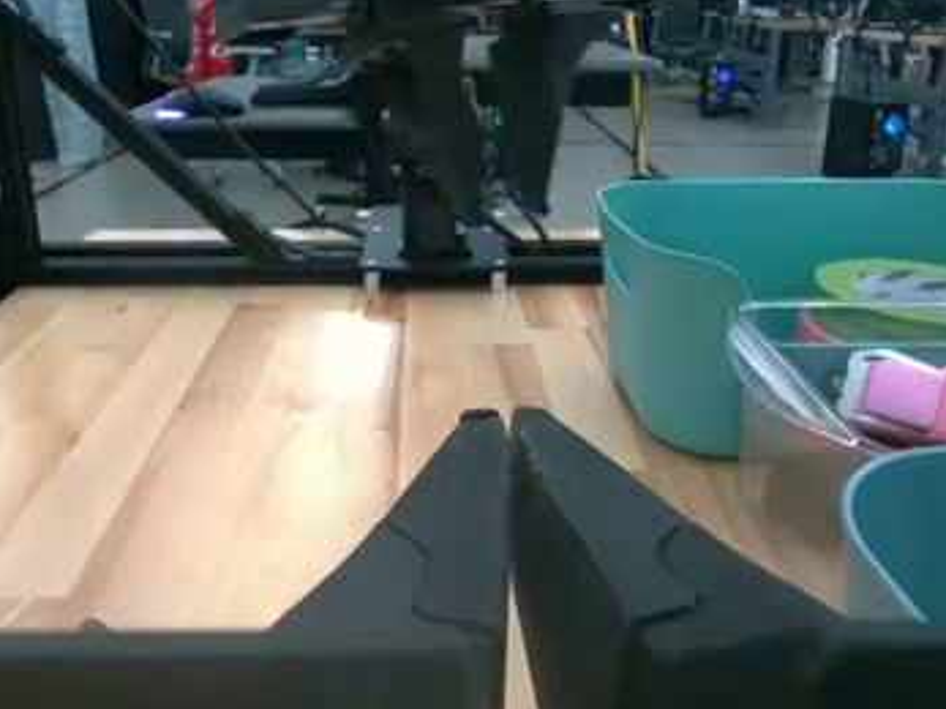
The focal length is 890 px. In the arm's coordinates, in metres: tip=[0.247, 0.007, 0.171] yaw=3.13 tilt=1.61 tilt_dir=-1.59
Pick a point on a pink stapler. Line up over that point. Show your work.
Pink stapler: pixel (914, 402)
Where the gripper would land: below the image
Gap right in the image ~ 0.208 m
Gap up in the image ~ 0.259 m
Image right, in the arm's axes = (cos(yaw), sin(yaw)) = (cos(3.13), sin(3.13)) = (-1.000, 0.012)
Image up, in the arm's axes = (-sin(yaw), cos(yaw)) = (-0.012, -1.000)
Move = gap right * image right + gap up * image up = 0.208 * (-1.000, 0.012) + 0.259 * (-0.012, -1.000) = (-0.211, -0.257) m
Goal = tip + move = (0.247, 0.007) + (-0.211, -0.257) = (0.036, -0.250) m
Distance to move = sqrt((-0.211)**2 + (-0.257)**2) = 0.333 m
Already lined up (within 0.02 m)? 0.333 >= 0.02, so no
